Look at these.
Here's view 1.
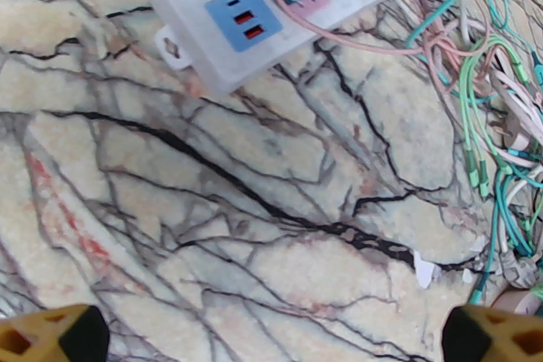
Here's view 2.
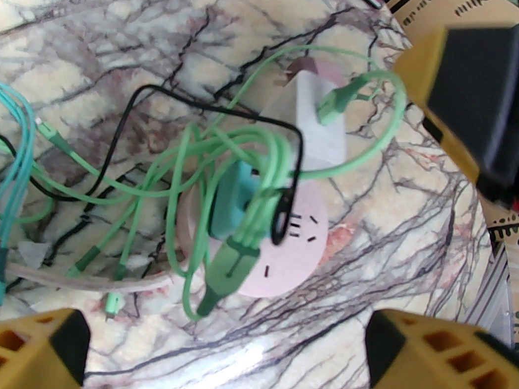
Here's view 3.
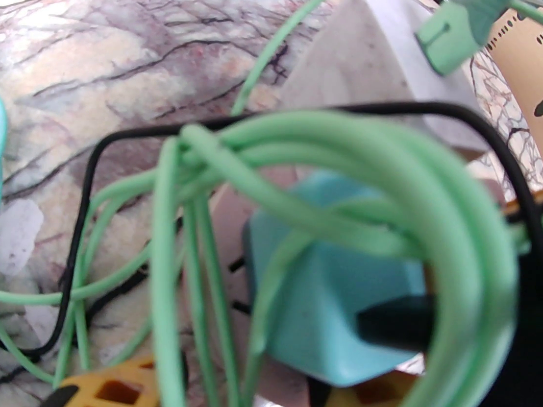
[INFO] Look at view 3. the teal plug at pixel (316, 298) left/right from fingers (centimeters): right by 1.6
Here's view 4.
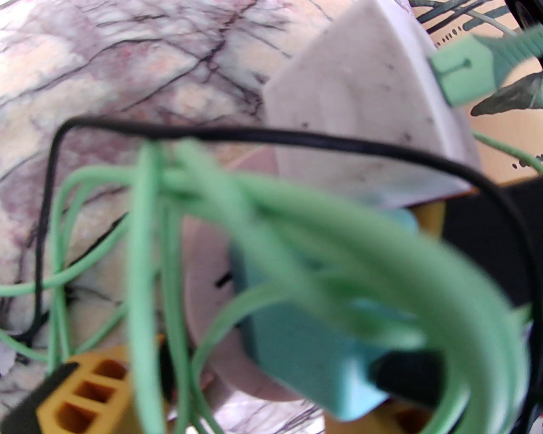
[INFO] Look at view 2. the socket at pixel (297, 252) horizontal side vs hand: right
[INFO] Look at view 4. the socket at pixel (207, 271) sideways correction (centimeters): left by 0.7
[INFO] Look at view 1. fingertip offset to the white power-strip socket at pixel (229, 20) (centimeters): left by 1.5; up by 4.7; forward by 14.8
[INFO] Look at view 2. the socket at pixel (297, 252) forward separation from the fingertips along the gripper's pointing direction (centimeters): 10.2
